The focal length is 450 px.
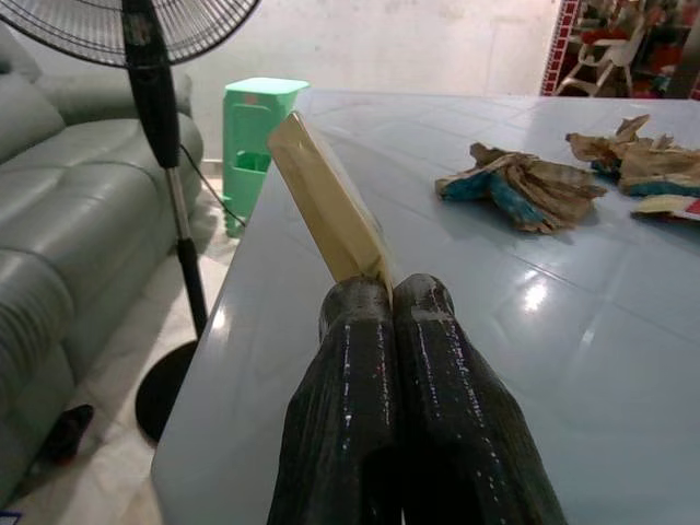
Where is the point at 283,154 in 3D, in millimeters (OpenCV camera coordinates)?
(-24, -37, 150)

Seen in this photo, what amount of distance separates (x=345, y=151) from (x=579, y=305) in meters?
0.319

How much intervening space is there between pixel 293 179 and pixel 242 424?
11.0 centimetres

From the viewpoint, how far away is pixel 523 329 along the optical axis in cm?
25.1

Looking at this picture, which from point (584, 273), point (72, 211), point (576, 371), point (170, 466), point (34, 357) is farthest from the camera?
point (72, 211)

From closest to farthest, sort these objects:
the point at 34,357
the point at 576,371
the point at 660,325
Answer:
the point at 576,371, the point at 660,325, the point at 34,357

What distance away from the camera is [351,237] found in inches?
4.93

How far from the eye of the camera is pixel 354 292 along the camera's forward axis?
0.096 metres

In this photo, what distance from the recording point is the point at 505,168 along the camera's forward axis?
386 millimetres

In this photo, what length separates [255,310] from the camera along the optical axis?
0.841 feet

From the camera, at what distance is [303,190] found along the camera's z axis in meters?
0.139

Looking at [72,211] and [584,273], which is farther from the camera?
[72,211]

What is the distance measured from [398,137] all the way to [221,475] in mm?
477

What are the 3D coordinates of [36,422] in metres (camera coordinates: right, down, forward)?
(-0.612, 0.302, 0.853)

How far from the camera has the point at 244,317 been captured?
0.821ft

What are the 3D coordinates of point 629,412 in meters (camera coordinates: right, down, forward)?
(0.127, 0.068, 0.205)

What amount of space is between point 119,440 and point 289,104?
1.088 meters

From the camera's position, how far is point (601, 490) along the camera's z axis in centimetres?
17.2

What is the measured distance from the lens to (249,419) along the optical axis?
0.192 meters

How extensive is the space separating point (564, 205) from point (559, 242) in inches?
2.01

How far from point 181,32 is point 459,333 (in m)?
0.720

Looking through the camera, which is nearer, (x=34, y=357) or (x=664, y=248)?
(x=664, y=248)

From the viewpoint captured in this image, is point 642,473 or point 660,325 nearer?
point 642,473
